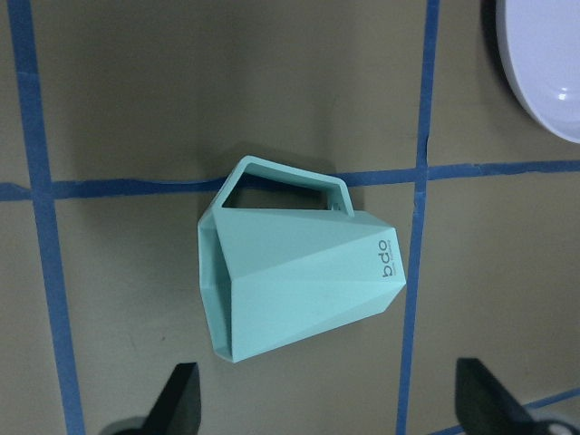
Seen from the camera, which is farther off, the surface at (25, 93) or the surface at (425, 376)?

the surface at (425, 376)

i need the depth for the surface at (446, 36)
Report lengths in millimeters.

around 284mm

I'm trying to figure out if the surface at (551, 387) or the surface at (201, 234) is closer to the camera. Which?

the surface at (201, 234)

